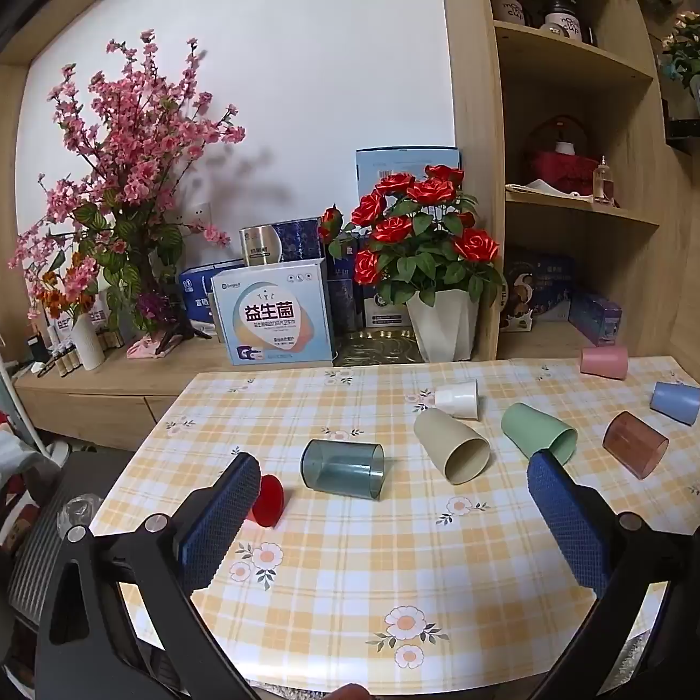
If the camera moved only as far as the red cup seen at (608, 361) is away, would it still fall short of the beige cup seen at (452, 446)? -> no
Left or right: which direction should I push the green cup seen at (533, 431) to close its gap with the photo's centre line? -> left
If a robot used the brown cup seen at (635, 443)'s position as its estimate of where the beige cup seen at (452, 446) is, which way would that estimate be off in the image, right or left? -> right
